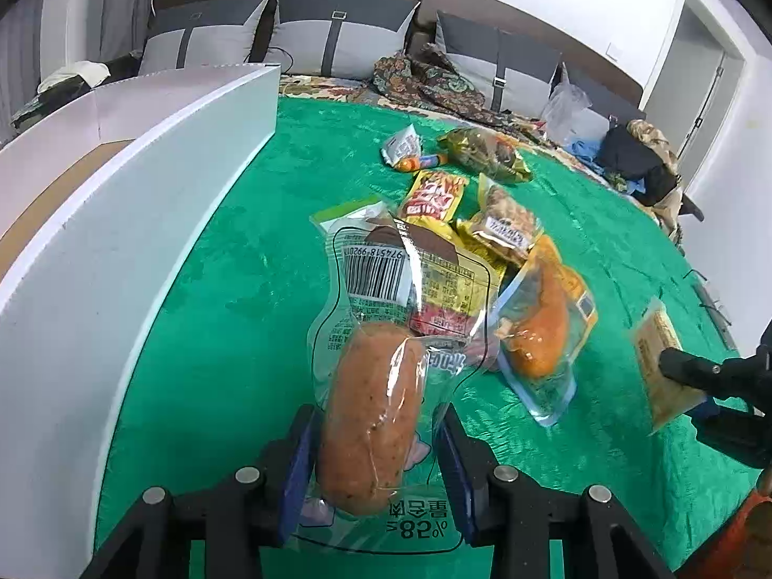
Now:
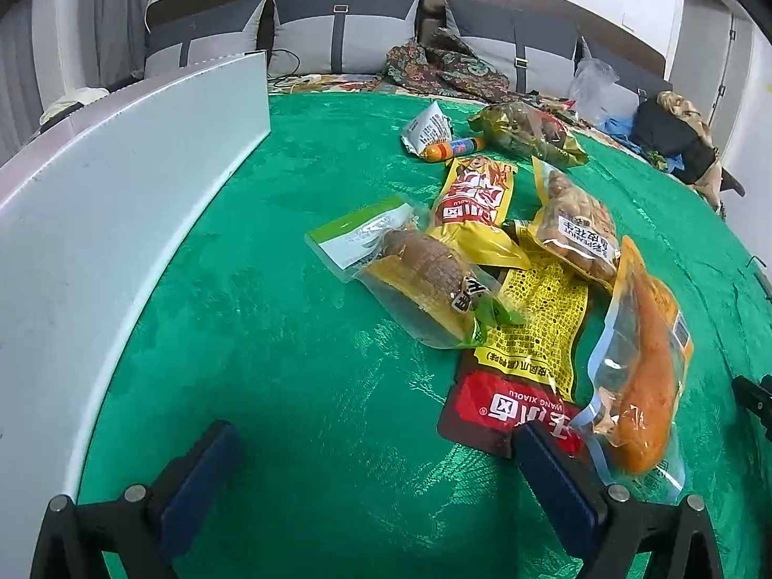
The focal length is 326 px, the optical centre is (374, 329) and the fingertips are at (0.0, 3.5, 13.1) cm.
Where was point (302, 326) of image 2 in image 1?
[311, 271]
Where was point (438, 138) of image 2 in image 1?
[410, 153]
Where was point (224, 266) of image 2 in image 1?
[252, 230]
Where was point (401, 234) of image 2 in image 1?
[378, 220]
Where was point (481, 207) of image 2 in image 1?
[434, 208]
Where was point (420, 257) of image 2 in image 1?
[390, 235]
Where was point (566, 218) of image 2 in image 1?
[494, 219]
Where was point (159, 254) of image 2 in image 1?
[201, 217]
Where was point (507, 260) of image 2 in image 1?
[447, 243]
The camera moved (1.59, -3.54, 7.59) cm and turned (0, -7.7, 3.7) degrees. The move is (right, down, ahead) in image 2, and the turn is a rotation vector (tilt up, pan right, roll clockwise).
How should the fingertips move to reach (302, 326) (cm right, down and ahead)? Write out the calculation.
Same point in image 1: (311, 271)
Lens distortion: small
Without the rotation = (311, 271) rotated by (0, 7.7, -3.7) degrees = (352, 275)
Shift in y = 275 - 326 = -51 px
Pixels from centre = 275 - 329 = -54 px
Depth = (focal length · move down - pixels from centre · move ahead) / shift = (326 · (-3.54) - (-54) · 7.59) / (-51) = (-1154.04 - (-409.86)) / (-51) = -744.18 / (-51) = 14.6 cm
Right of the camera = (x - centre x) · depth / focal length = (302 - 374) · 14.6 / 326 = -3.2 cm
Down from the camera = (y - centre y) · depth / focal length = (326 - 329) · 14.6 / 326 = -0.1 cm
Offset = (right, down, depth) - fingertips = (-3.2, -0.1, 14.6) - (0.0, 3.5, 13.1) = (-3.2, -3.6, 1.5) cm
Between the fingers? no
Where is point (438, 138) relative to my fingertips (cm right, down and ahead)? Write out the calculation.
Same point in image 1: (410, 153)
Lens distortion: too large to triangulate
Depth by eye ≈ 25.3 cm
Right of the camera ≈ 5.8 cm
Down from the camera ≈ -17.3 cm
Offset = (right, down, depth) - fingertips = (5.8, -17.3, 25.3) - (0.0, 3.5, 13.1) = (5.8, -20.8, 12.2) cm
Between the fingers? no
